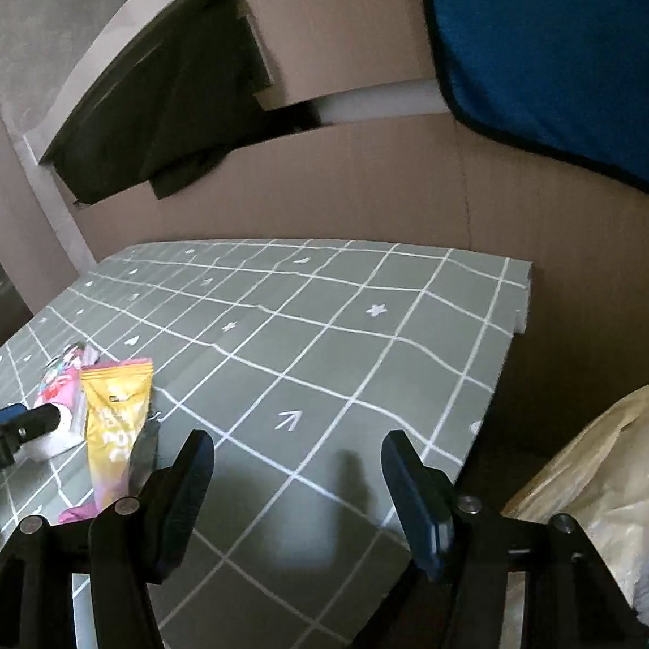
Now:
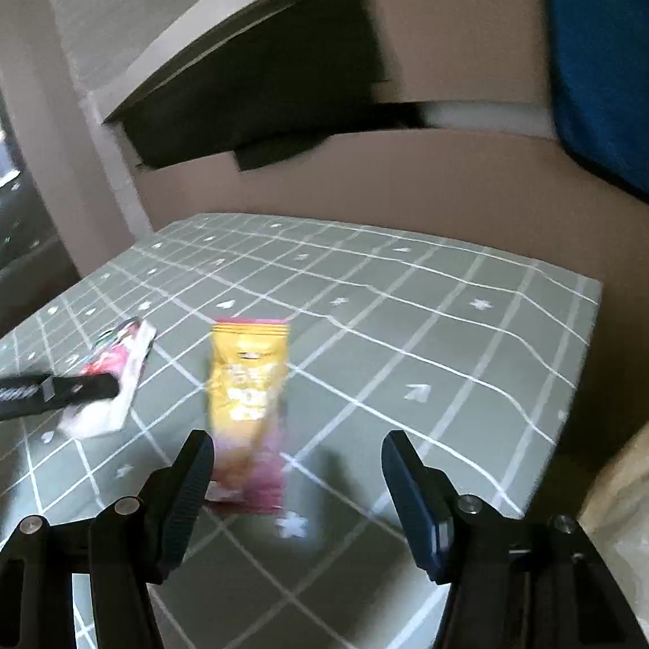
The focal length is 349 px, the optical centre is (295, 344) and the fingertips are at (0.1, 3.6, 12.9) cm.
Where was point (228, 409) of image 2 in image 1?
[107, 451]
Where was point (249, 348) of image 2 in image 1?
[119, 390]
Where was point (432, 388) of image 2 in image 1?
[305, 415]
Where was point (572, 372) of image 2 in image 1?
[491, 372]
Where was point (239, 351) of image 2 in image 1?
[109, 395]
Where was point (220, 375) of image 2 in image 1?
[94, 421]
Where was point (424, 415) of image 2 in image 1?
[293, 446]
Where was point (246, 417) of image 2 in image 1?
[120, 458]
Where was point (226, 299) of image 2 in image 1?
[132, 335]
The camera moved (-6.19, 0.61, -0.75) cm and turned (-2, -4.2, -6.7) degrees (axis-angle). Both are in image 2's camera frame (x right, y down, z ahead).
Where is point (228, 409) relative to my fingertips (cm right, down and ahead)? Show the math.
Match in image 1: (107, 451)
Lens distortion: too large to triangulate
Depth by eye ~ 17.0 cm
Right of the camera ~ -3.4 cm
Down from the camera ~ 3.3 cm
Offset = (right, down, depth) - fingertips = (-3.4, 3.3, 17.0) - (0.1, 3.6, 12.9) = (-3.5, -0.3, 4.1) cm
Is that point where the fingertips would close? no
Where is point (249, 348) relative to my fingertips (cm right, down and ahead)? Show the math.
Match in image 1: (119, 390)
Lens distortion: too large to triangulate
Depth by eye ~ 18.3 cm
Right of the camera = (x - centre x) * depth / focal length = (249 - 295) * 18.3 / 349 = -2.4 cm
Down from the camera = (y - centre y) * depth / focal length = (348 - 344) * 18.3 / 349 = 0.2 cm
Offset = (right, down, depth) - fingertips = (-2.4, 0.2, 18.3) - (0.1, 3.6, 12.9) = (-2.5, -3.4, 5.4) cm
Is that point where the fingertips would close? no
